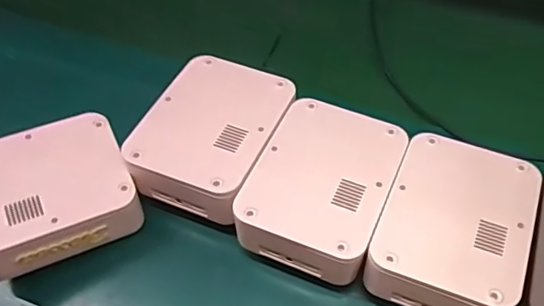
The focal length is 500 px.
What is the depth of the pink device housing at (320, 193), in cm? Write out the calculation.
Opposite edges: (346, 110), (284, 265)
True span: about 13.0 cm
Span in the image = sqrt((346 - 284)^2 + (265 - 110)^2) = 167 px
Distance = focal length * true span / span in the image = 500 * 13.0 / 167 = 38.9 cm
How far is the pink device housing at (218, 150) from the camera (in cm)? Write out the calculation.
Opposite edges: (238, 63), (170, 205)
True span: about 12.6 cm
Span in the image = sqrt((238 - 170)^2 + (205 - 63)^2) = 157 px
Distance = focal length * true span / span in the image = 500 * 12.6 / 157 = 40.1 cm
